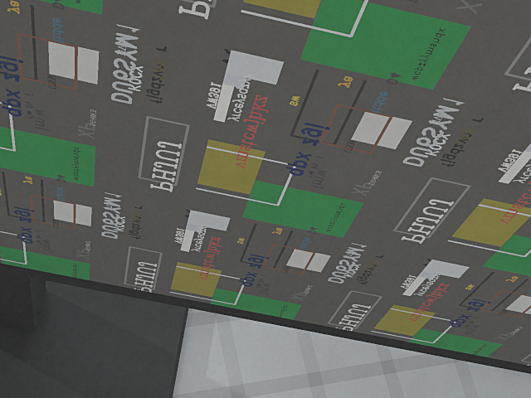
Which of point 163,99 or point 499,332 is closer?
point 163,99

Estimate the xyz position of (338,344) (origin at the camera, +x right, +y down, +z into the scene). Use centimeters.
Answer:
(4.5, 8.9, 52.4)

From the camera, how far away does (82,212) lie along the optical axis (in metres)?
0.33

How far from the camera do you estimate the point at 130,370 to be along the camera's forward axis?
48.1 centimetres

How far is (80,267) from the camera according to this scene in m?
0.38

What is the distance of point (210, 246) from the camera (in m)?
0.35

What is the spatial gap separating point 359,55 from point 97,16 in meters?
0.07

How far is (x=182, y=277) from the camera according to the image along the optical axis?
37.4 centimetres

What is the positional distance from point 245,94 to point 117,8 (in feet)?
0.15

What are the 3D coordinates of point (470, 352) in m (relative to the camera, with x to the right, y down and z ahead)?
(0.097, 0.073, 0.407)

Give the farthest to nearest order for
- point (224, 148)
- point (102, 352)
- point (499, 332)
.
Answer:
point (102, 352) → point (499, 332) → point (224, 148)

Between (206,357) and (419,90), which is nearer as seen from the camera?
(419,90)

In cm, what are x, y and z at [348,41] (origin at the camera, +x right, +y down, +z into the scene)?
(2.2, -4.3, 23.2)

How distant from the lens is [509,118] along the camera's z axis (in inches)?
9.92

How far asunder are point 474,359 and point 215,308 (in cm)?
12.8

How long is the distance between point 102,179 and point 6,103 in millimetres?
48

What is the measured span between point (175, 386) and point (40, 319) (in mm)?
85

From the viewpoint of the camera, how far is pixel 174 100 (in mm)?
265

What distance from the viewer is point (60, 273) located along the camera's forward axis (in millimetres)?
386

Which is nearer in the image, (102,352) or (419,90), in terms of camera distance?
(419,90)

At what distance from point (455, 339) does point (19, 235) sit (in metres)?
0.20

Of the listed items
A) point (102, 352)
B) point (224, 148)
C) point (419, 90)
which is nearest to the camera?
point (419, 90)

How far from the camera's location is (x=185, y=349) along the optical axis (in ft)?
1.65
